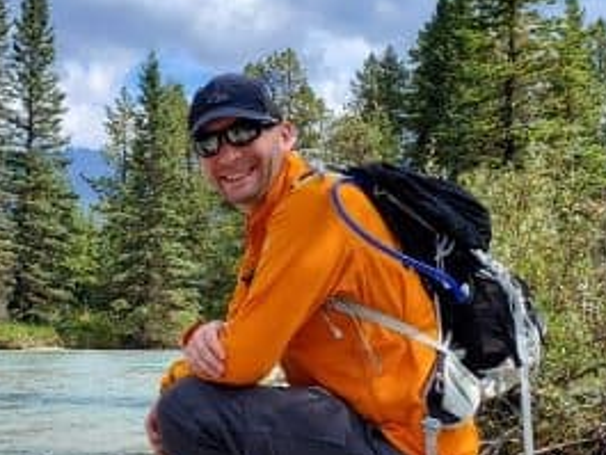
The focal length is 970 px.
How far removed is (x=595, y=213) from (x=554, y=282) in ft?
2.44

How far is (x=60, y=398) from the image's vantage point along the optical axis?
16435mm

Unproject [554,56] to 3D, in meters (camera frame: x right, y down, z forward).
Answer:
(7.50, -5.08, 29.87)

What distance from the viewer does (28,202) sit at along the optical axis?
46.4 metres

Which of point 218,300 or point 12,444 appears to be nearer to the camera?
point 12,444

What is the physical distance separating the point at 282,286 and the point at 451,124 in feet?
111

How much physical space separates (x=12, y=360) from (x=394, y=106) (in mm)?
29747

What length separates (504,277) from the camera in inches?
110

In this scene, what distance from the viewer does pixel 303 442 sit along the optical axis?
2.63 meters

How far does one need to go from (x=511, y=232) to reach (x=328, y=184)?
150 inches

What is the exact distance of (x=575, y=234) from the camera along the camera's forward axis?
6.12 meters

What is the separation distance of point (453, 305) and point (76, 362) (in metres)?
27.0

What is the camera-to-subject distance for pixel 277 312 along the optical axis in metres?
2.54

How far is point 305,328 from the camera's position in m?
2.75

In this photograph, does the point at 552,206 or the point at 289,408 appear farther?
the point at 552,206

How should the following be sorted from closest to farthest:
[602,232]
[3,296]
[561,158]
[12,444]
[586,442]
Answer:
[586,442], [602,232], [561,158], [12,444], [3,296]

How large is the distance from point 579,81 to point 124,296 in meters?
20.8

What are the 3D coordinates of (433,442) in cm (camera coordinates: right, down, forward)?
(35, 58, 261)

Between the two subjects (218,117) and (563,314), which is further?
(563,314)

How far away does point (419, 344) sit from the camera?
8.59 ft

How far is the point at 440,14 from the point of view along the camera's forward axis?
46739mm

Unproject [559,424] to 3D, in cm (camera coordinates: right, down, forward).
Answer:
(137, 106, 520)

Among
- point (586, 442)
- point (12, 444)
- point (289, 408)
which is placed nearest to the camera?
point (289, 408)
